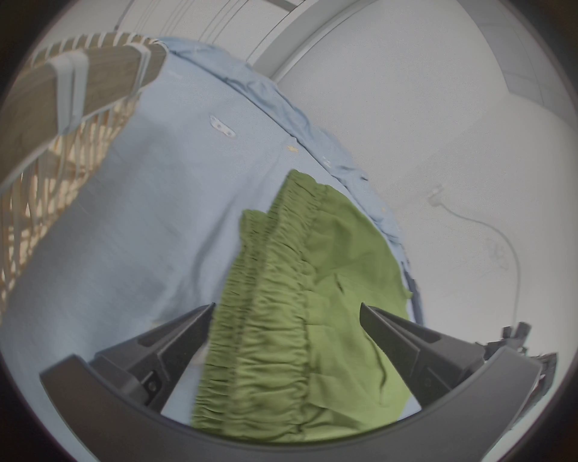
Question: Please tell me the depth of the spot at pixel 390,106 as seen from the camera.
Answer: 100.3 centimeters

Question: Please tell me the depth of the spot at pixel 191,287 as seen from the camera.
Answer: 7.3 centimeters

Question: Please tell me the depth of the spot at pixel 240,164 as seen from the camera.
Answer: 16.6 centimeters

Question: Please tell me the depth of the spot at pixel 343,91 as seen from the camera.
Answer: 101.1 centimeters

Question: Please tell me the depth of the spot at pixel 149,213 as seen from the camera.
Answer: 7.3 centimeters

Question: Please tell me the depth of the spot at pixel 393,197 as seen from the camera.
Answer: 133.0 centimeters

